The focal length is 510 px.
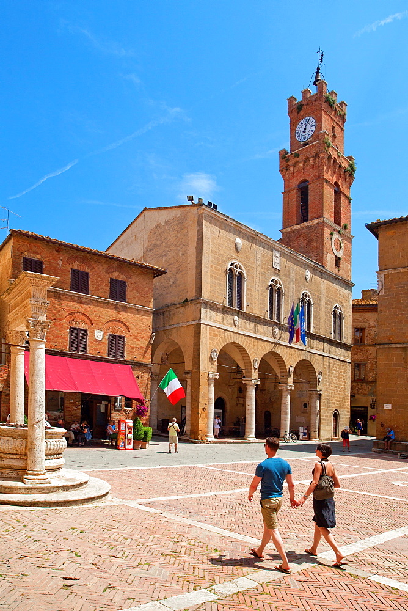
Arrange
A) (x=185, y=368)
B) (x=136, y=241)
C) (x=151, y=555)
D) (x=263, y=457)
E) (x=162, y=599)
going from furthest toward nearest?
(x=136, y=241), (x=185, y=368), (x=263, y=457), (x=151, y=555), (x=162, y=599)

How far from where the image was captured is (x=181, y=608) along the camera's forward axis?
512 centimetres

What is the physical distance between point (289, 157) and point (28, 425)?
124 feet

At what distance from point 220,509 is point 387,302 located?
786 inches

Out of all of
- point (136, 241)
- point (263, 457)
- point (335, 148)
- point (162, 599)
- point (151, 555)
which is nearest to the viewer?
point (162, 599)

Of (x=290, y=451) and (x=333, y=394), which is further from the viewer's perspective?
(x=333, y=394)

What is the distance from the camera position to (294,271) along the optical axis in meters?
34.8

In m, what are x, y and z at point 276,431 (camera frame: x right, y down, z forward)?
(5.05, 8.80, 35.81)

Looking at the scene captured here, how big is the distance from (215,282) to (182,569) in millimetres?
22540

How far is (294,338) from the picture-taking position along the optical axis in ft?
111

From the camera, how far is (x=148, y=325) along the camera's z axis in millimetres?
26500

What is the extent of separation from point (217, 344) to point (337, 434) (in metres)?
16.4

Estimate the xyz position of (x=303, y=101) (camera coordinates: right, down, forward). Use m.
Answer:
(8.54, -17.47, 43.88)

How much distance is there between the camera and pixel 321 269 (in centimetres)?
3778

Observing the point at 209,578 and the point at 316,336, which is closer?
the point at 209,578

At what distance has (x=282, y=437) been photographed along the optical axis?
32.2m

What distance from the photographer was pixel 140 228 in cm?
3403

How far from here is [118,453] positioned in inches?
794

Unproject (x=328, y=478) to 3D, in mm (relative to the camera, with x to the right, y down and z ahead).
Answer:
(1654, 2296, 6828)

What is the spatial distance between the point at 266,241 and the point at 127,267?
1022 cm

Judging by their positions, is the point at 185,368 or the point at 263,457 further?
the point at 185,368

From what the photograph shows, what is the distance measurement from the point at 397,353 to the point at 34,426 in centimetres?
2091

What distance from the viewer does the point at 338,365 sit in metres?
39.4
